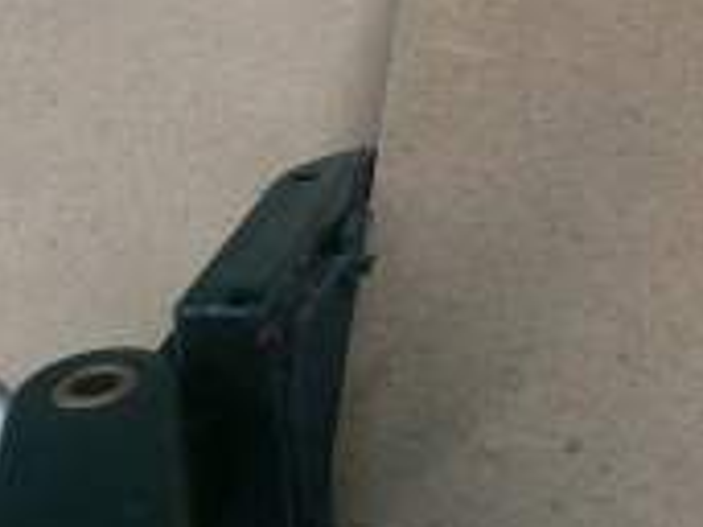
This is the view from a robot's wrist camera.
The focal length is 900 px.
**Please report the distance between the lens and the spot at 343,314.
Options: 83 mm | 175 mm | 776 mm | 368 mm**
83 mm

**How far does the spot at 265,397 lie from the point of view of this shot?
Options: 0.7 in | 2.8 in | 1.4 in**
2.8 in

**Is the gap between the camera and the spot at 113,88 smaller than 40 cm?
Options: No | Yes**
Yes

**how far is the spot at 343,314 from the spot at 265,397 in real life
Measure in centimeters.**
1.4 cm.

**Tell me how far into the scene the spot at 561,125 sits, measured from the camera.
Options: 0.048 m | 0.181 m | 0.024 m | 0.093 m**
0.093 m

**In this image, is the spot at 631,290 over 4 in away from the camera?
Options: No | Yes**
No

